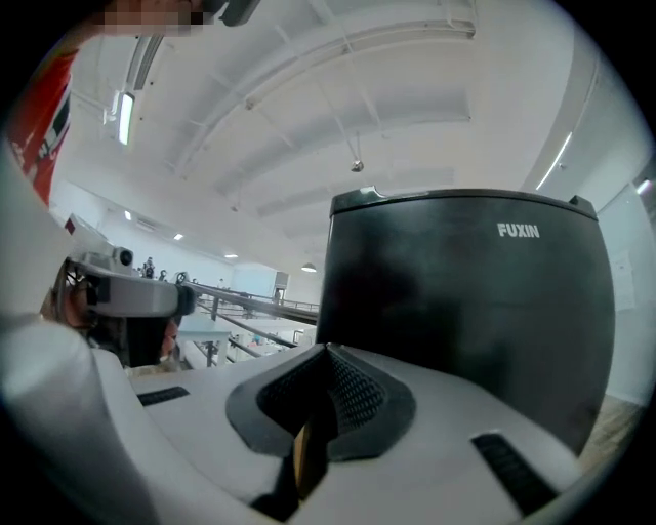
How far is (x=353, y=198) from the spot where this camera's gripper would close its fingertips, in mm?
157

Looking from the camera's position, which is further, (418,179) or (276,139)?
(418,179)

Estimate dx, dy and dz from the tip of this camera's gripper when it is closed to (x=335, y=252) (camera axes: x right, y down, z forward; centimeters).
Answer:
(1.5, -6.7, 7.2)

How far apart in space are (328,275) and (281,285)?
7260 mm

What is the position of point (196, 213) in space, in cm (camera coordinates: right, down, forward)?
(-437.5, -169.0, 407.2)

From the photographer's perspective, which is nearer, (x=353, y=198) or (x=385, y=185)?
(x=353, y=198)

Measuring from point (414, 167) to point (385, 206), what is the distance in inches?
137.08

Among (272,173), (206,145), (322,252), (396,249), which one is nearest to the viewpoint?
(396,249)

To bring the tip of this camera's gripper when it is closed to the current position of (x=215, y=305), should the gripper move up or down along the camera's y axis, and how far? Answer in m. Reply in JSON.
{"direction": "down", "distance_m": 0.393}

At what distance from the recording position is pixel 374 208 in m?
0.162

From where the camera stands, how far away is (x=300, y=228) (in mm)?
5630

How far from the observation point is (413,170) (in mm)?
2652

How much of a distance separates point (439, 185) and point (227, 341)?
4335mm

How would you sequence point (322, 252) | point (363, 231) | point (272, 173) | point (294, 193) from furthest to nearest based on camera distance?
point (322, 252) > point (294, 193) > point (272, 173) > point (363, 231)

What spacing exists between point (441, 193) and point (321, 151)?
302.6cm

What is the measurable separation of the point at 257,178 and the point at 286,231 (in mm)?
2870

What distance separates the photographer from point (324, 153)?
260.8 centimetres

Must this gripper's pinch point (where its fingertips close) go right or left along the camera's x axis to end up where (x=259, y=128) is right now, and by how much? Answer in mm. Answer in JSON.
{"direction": "left", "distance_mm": 1182}

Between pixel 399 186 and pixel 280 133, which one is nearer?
pixel 280 133

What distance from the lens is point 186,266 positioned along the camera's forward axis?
5.452 meters

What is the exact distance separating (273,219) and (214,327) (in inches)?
191.14

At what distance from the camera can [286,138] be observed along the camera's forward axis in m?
2.281

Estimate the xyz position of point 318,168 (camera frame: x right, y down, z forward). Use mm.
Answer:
(-220, -2070, 3015)

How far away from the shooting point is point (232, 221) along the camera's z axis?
4.762 metres

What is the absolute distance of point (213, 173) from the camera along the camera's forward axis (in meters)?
2.991

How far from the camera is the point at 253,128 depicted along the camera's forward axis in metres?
2.022

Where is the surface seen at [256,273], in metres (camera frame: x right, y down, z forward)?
(-3.574, 0.424, 7.305)
